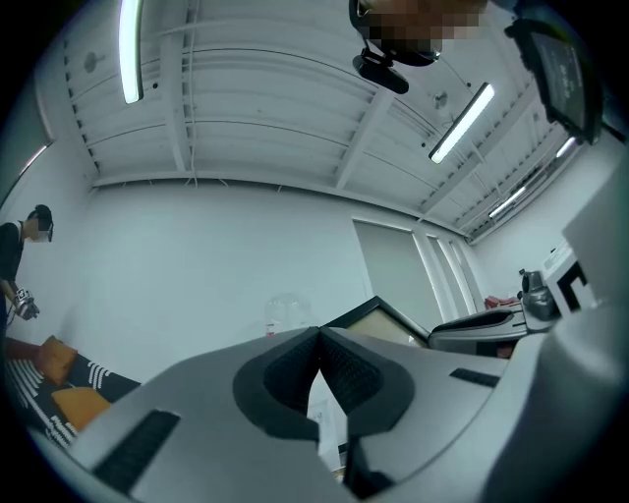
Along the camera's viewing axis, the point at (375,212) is 207.3cm out.
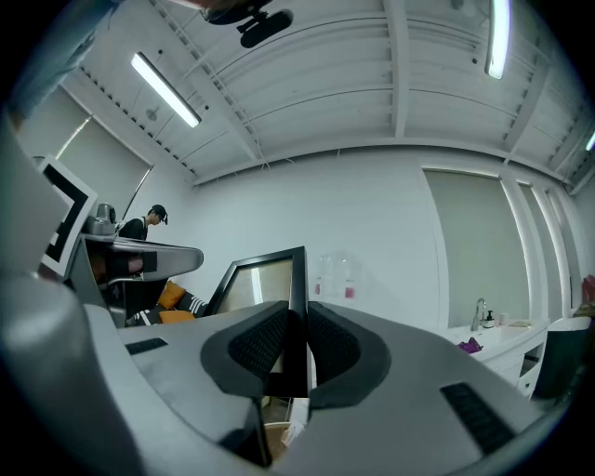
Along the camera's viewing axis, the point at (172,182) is 221.9cm out.
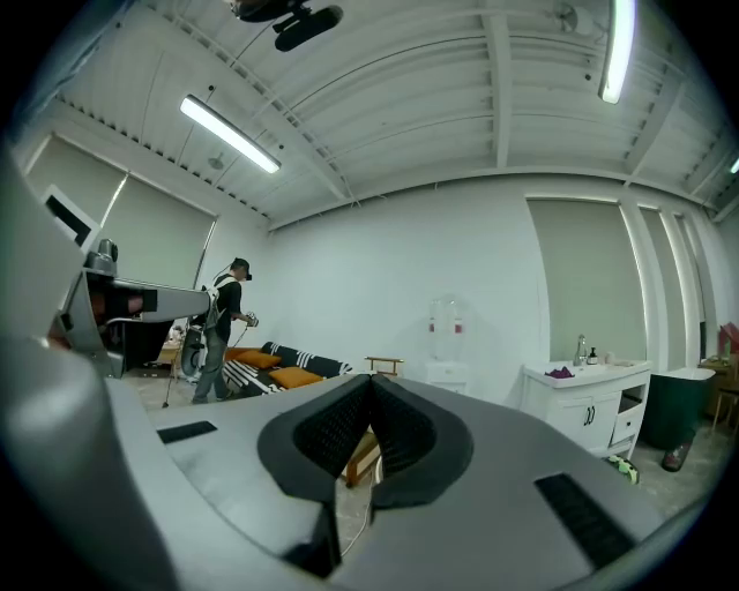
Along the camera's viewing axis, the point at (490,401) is 114.9cm out.
